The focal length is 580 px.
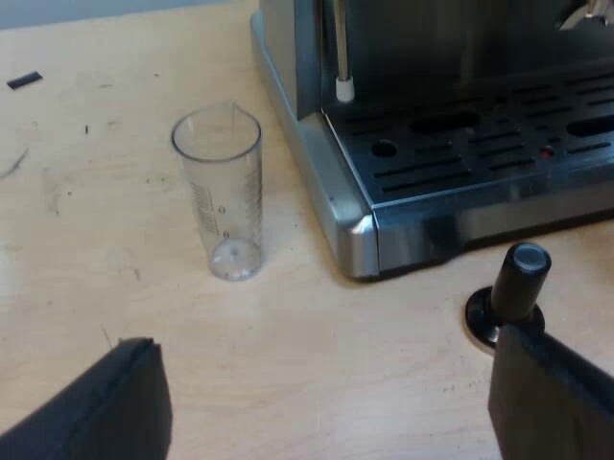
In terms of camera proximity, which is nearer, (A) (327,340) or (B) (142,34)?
(A) (327,340)

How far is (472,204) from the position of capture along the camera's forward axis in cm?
38.4

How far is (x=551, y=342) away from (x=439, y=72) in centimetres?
38.4

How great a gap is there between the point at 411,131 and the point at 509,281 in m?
0.15

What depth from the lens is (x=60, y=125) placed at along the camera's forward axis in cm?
52.4

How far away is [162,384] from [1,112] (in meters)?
0.51

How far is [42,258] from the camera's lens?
42.3 cm

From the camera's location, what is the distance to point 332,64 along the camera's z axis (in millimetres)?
417

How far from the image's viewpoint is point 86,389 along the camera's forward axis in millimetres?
93

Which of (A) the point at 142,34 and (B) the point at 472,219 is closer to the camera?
(B) the point at 472,219

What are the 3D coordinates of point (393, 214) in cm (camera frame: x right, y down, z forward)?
(5.1, -2.0, 37.4)

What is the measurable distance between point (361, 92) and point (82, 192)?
0.768ft

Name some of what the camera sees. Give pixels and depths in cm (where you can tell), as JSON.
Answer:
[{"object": "clear measuring glass", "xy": [222, 192]}, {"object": "espresso machine", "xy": [451, 144], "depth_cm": 42.1}, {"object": "black knob", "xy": [516, 287], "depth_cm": 33.7}, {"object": "small dark scrap", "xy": [24, 80], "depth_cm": 56.6}]

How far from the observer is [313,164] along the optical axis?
415 millimetres

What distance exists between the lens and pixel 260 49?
525mm

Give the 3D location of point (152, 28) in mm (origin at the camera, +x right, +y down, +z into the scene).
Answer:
(-176, -235, 635)

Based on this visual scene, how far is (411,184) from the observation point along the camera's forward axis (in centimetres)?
39.3

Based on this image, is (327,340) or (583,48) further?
(583,48)
